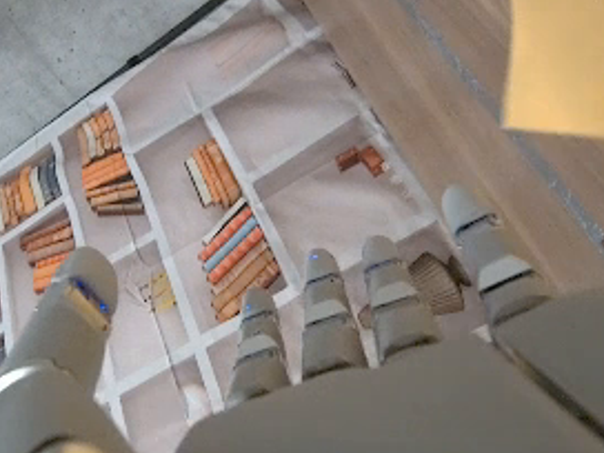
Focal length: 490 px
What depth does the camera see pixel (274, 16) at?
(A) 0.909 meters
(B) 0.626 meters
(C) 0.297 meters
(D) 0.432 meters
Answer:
A
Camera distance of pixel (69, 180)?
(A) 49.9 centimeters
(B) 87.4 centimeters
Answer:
B
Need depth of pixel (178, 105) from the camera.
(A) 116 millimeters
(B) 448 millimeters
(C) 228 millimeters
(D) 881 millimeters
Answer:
D
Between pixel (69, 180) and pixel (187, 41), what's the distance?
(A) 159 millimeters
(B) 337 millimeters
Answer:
B
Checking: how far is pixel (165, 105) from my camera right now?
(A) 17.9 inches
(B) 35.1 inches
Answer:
B
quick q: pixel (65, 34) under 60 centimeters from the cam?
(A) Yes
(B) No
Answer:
B
